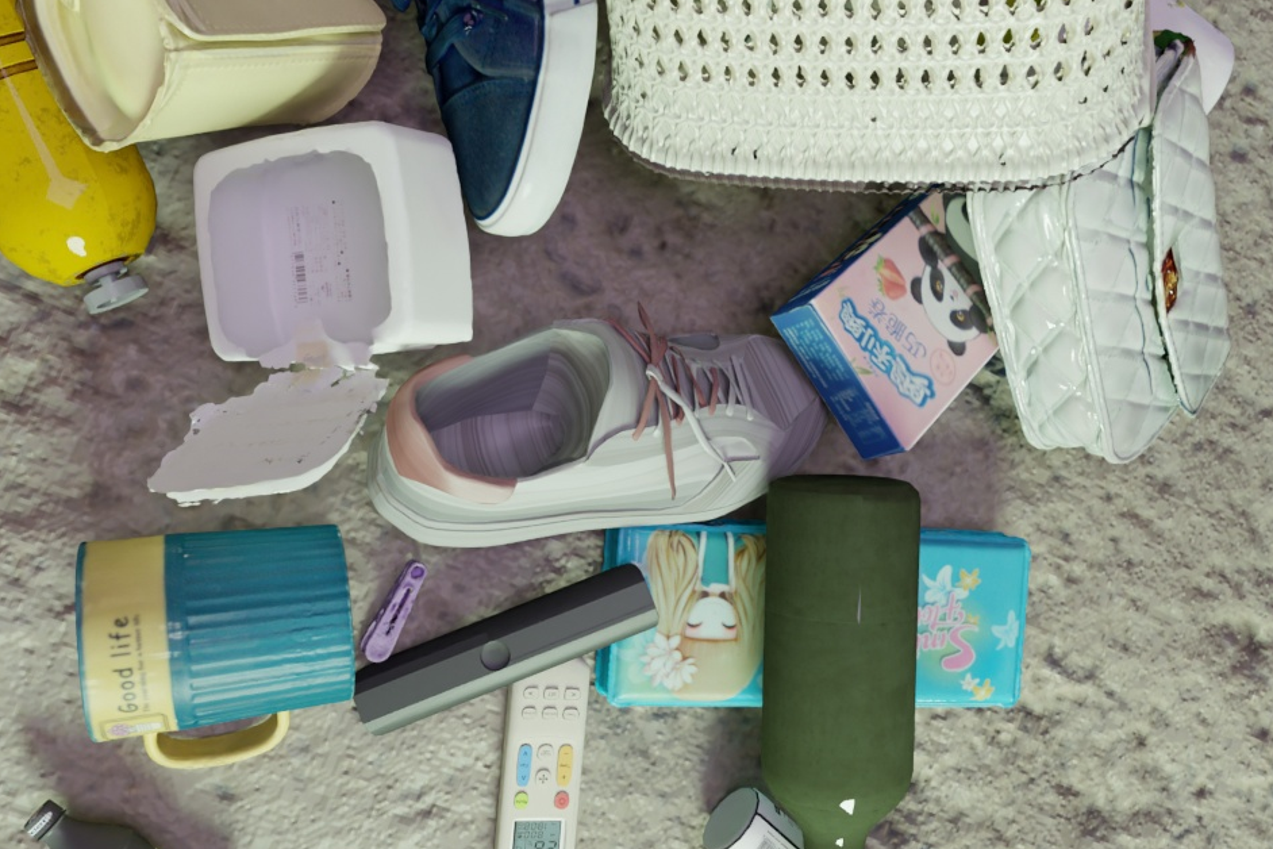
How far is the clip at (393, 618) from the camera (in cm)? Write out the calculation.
Edges: (422, 563), (369, 662)
Real span across the view ~ 5.3 cm
Apparent span = sqrt((422 - 369)**2 + (662 - 563)**2) = 112 px
Focal length ~ 1240 px
Distance = focal length * real span / apparent span = 1240 * 5.3 / 112 = 58.7 cm
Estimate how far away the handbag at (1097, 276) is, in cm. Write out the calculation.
Edges: (1183, 37), (1037, 446)
Real span across the view ~ 22.0 cm
Apparent span = sqrt((1183 - 1037)**2 + (446 - 37)**2) = 434 px
Distance = focal length * real span / apparent span = 1240 * 22.0 / 434 = 62.9 cm
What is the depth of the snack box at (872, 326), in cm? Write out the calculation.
Edges: (789, 351), (965, 200)
Real span across the view ~ 11.7 cm
Apparent span = sqrt((965 - 789)**2 + (351 - 200)**2) = 232 px
Distance = focal length * real span / apparent span = 1240 * 11.7 / 232 = 62.5 cm
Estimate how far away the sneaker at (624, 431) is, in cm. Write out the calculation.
Edges: (371, 457), (823, 405)
Real span across the view ~ 20.8 cm
Apparent span = sqrt((823 - 371)**2 + (457 - 405)**2) = 455 px
Distance = focal length * real span / apparent span = 1240 * 20.8 / 455 = 56.7 cm
